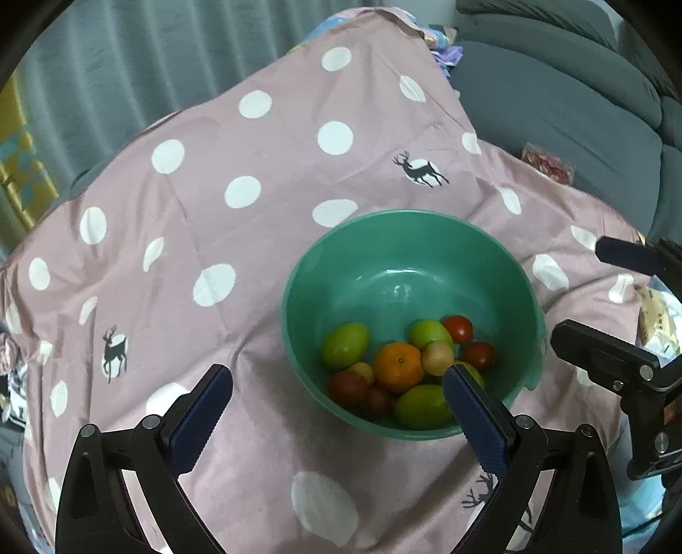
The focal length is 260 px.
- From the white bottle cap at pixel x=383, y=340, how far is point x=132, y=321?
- White bottle cap not visible
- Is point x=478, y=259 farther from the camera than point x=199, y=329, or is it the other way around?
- Point x=199, y=329
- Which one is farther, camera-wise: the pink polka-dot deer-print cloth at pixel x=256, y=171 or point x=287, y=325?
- The pink polka-dot deer-print cloth at pixel x=256, y=171
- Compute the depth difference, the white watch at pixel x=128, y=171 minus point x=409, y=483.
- Not in view
